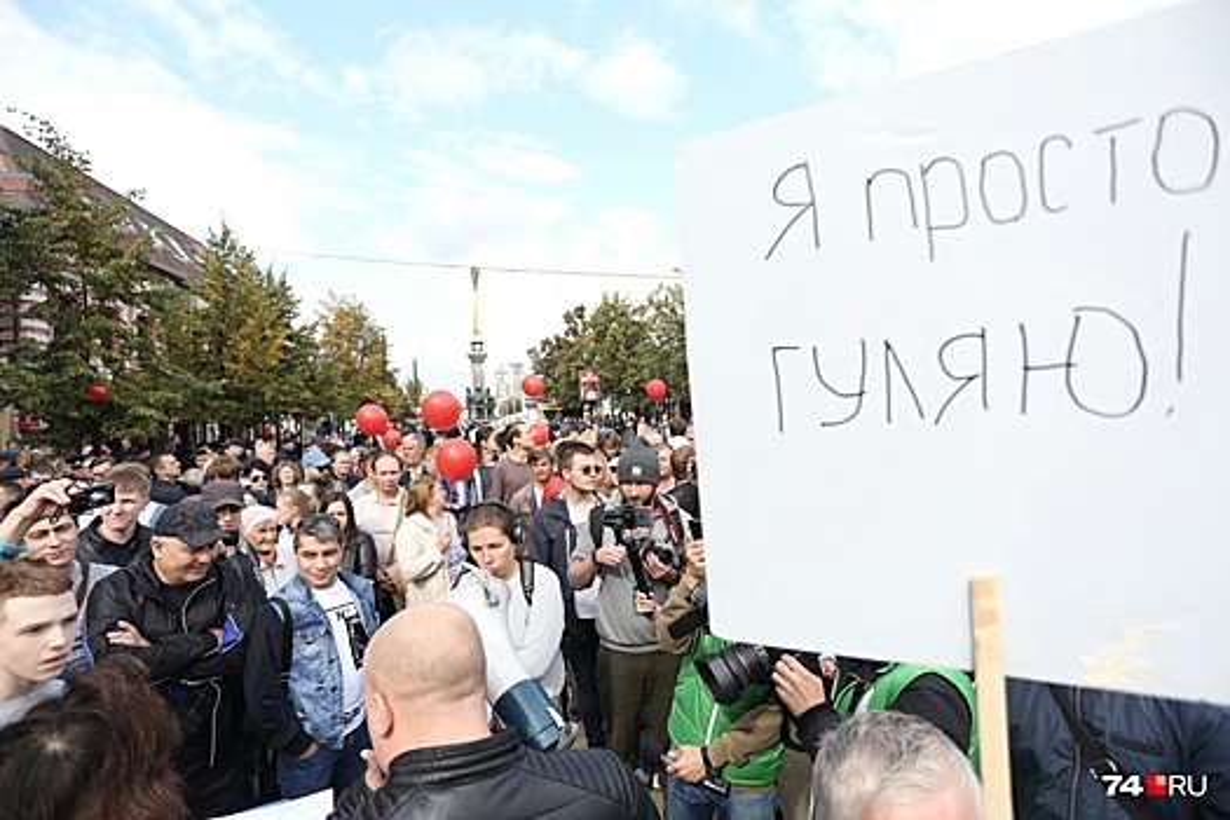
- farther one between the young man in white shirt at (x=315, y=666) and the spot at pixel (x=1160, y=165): young man in white shirt at (x=315, y=666)
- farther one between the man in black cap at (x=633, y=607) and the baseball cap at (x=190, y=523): man in black cap
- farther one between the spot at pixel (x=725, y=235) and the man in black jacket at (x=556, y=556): man in black jacket at (x=556, y=556)
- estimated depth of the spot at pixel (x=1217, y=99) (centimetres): 164.3
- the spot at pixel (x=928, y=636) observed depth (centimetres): 182.6
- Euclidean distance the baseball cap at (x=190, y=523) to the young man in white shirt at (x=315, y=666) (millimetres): 623
